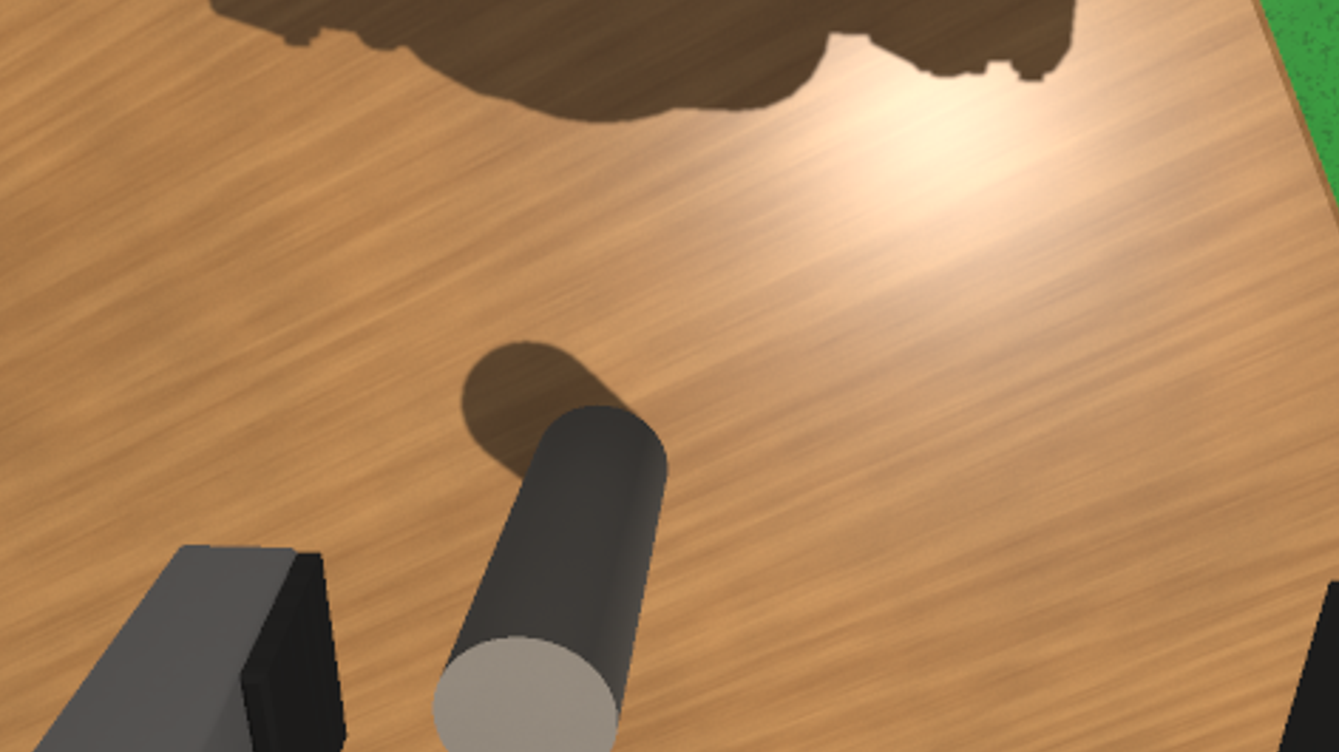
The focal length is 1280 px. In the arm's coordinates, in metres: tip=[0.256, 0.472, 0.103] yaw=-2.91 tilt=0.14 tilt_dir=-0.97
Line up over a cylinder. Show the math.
Cylinder: pixel (557, 608)
Spot straight below the gripper: (804, 179)
Offset right in the picture ≈ -0.037 m
Offset up in the picture ≈ -0.054 m
Picture right, in the arm's axes = (cos(yaw), sin(yaw)) = (cos(-2.91), sin(-2.91)) = (-0.973, -0.230)
Picture up, in the arm's axes = (-sin(yaw), cos(yaw)) = (0.230, -0.973)
Move = offset right × picture right + offset up × picture up = -0.037 × (-0.973, -0.230) + (-0.054) × (0.230, -0.973) = (0.024, 0.061) m
Target = tip + move = (0.256, 0.472) + (0.024, 0.061) = (0.280, 0.533) m
Distance to move = √(0.024² + 0.061²) = 0.066 m
Lined up to begin with (within 0.02 m)? 0.066 ≥ 0.02, so no
